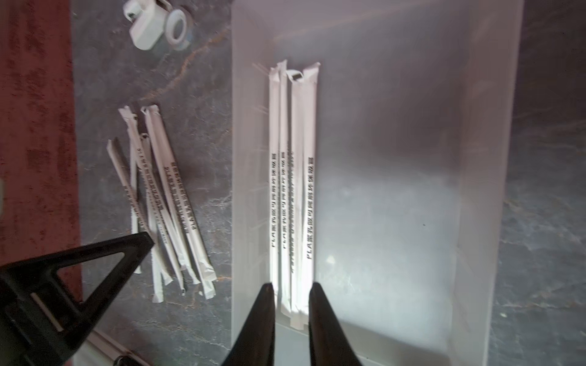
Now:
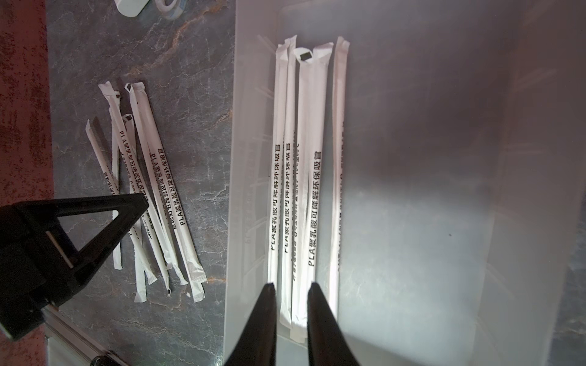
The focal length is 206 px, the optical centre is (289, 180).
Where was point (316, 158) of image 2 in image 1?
[309, 163]
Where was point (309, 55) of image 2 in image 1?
[300, 75]
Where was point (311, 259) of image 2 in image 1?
[309, 252]
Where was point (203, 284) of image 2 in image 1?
[214, 282]
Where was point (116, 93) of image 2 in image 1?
[134, 115]
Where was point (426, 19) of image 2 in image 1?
[392, 42]
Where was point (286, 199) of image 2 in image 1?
[282, 201]
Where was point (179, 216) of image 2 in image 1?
[191, 221]
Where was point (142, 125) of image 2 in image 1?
[157, 142]
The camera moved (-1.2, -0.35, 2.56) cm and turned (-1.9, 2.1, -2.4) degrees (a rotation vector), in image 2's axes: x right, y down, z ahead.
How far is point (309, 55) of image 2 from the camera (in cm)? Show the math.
Same point in image 1: (300, 75)
Lens distortion: small, but non-square pixels can throw off triangulation
Depth: about 16.6 cm
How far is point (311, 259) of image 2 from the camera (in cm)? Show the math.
Same point in image 1: (309, 252)
Lens distortion: small
With the camera's turn undone = (309, 252) rotated by (1.9, -2.1, 2.4) degrees = (298, 245)
Parallax in y = 245 - 259 = -14 px
Pixels from centre = 245 - 180 = 65 px
Depth = (focal length * move down - pixels from centre * move ahead) / parallax = (206 * (-0.35) - 65 * 2.56) / (-14) = (-72.1 - 166.4) / (-14) = -238.5 / (-14) = 17.0 cm
